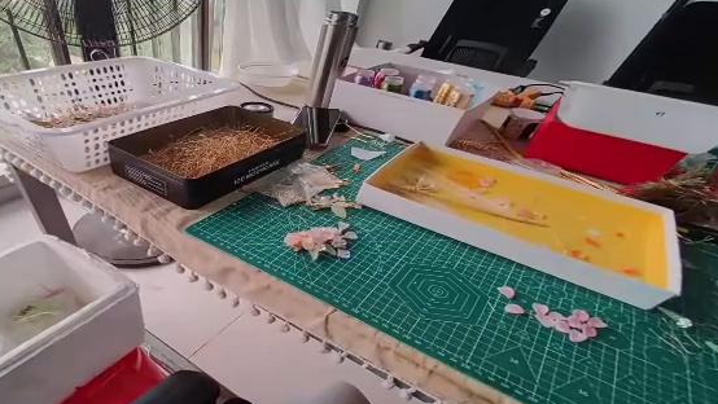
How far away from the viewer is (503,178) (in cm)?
67.2

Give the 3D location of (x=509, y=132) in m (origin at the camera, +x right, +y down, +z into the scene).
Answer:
(0.260, -0.169, 0.864)

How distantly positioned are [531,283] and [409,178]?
9.16 inches

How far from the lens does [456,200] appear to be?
0.589m

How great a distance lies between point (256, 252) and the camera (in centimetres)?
41.2

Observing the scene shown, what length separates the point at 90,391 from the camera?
46.6 centimetres

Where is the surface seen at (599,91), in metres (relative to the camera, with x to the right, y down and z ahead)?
(0.296, -0.189, 0.640)

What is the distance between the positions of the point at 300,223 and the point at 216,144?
19.0 centimetres

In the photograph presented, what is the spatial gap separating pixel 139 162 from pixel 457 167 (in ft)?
1.506

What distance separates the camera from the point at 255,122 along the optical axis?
61.0 cm

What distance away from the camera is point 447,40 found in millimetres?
2171

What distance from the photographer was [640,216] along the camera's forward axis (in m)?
0.644

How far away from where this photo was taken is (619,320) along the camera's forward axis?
0.460m

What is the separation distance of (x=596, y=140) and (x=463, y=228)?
0.414 meters

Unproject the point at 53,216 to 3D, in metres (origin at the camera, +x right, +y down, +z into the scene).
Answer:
(-0.572, 0.034, 0.653)

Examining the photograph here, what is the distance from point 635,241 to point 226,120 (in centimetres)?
56.8

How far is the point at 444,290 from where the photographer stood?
17.06 inches
